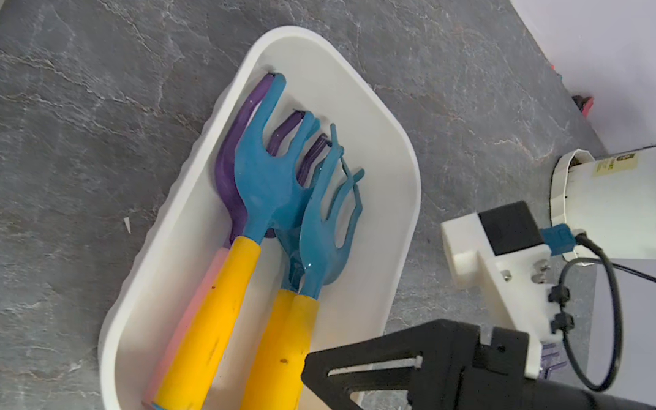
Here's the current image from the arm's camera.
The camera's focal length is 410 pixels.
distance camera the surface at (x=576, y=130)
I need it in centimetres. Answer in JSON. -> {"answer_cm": 72.6}
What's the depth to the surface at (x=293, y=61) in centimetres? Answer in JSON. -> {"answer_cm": 27.7}
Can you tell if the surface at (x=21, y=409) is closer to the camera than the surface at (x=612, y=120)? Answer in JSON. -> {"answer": true}
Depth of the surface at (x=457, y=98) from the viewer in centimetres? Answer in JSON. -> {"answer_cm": 49.7}
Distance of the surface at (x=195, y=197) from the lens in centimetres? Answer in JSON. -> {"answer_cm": 26.6}
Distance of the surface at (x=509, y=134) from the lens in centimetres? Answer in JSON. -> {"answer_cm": 57.0}
